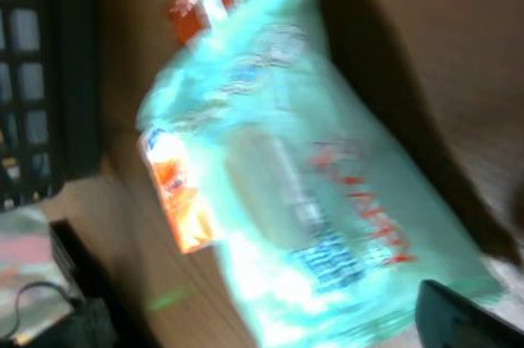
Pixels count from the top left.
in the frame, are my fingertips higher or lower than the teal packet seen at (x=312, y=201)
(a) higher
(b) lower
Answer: b
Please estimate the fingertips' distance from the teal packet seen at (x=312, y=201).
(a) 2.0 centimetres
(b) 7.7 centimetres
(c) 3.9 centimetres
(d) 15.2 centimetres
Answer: c
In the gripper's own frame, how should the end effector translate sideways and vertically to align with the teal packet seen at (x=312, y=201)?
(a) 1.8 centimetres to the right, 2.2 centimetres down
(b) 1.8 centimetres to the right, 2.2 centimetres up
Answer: b
